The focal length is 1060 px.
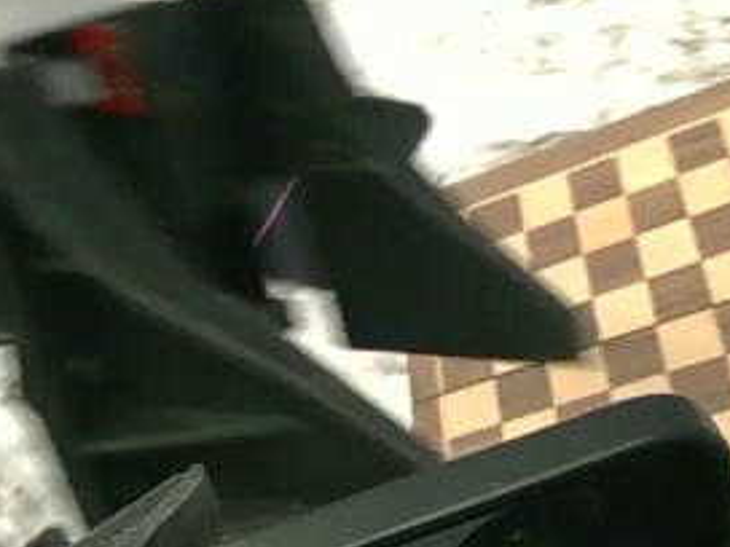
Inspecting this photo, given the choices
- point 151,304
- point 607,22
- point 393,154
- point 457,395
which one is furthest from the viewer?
point 607,22

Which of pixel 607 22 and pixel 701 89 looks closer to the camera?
pixel 701 89

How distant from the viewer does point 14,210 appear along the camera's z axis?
20.5cm

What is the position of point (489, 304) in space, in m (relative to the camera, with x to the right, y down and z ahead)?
(0.032, 0.008, 0.264)

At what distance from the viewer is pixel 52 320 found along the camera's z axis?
216 millimetres

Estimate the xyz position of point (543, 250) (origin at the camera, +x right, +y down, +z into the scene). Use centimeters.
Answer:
(10.2, -1.3, 59.5)

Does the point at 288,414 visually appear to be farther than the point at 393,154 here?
No

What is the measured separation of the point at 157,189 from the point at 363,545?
0.16 metres

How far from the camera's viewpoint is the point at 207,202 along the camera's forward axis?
0.26 meters

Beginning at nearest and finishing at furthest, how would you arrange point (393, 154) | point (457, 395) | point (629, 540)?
1. point (629, 540)
2. point (393, 154)
3. point (457, 395)

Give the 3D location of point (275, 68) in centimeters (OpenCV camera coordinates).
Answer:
(-2.1, -5.0, 27.1)

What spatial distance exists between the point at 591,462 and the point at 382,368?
0.53 meters

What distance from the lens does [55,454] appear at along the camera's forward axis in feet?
0.72

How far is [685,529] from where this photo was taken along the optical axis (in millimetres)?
120

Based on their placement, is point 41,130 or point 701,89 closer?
point 41,130

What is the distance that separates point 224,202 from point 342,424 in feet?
0.26

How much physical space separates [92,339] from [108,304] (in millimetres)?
10

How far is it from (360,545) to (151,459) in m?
0.12

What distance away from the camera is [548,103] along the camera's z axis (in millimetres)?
685

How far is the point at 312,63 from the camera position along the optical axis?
267 mm

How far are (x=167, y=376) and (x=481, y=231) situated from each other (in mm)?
87

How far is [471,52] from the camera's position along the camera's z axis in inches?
29.31

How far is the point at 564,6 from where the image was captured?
722 millimetres
